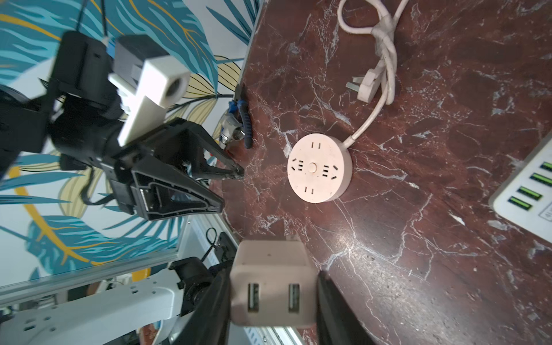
The camera is separated from pixel (268, 208) by 40.6 cm.
Pixel (301, 60) sits 35.6 cm from the camera.
Depth-wise, of pixel (263, 12) and pixel (212, 303), the nearer is pixel (212, 303).
